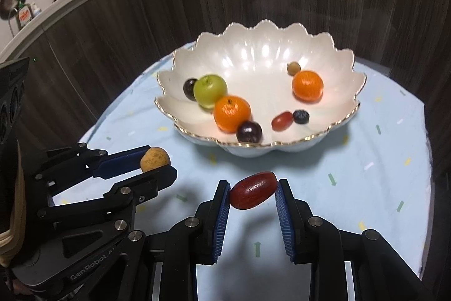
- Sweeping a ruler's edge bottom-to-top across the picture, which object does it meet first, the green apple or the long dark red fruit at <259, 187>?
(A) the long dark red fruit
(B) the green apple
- (A)
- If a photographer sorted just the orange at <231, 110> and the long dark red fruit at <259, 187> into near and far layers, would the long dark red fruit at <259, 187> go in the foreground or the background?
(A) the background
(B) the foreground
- (B)
